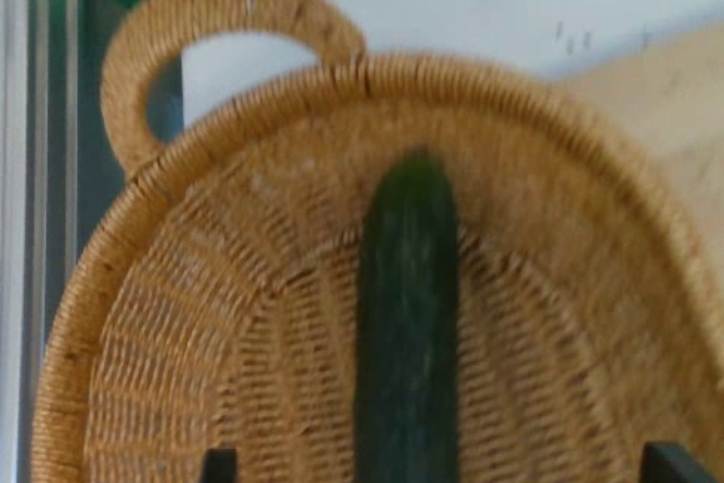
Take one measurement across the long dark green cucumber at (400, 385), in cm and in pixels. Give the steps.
Actual size ≈ 3.6 cm
Edges: (357, 385), (457, 386)
Size in the image = √((457 − 357)² + (386 − 385)²) = 100 px
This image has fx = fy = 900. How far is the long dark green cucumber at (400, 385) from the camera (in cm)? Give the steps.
Distance = focal length × actual size / size in the image = 900 × 3.6 / 100 = 32.4 cm
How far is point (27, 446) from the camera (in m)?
0.513
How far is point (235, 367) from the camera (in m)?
0.399
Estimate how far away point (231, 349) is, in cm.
40.0
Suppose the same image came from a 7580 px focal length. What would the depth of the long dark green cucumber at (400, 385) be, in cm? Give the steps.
Distance = focal length × actual size / size in the image = 7580 × 3.6 / 100 = 272.9 cm
